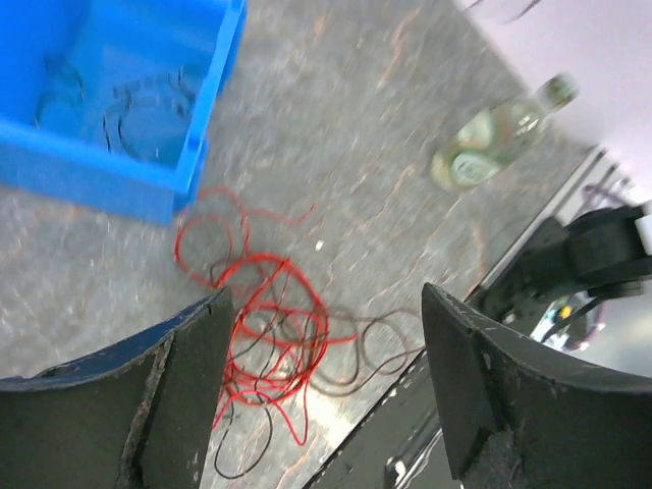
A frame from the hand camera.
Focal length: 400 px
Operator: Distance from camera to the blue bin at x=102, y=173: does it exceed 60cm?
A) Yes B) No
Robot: B) No
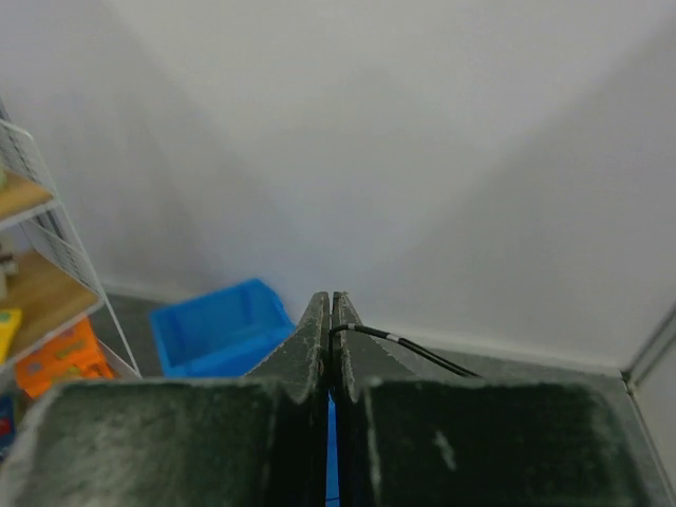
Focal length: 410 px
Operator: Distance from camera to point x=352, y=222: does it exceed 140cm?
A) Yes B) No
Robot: B) No
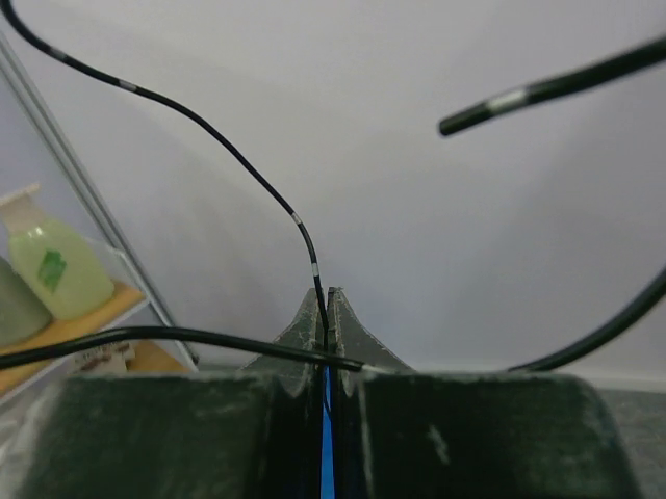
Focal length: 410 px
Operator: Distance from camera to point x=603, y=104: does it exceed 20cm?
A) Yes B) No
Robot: A) Yes
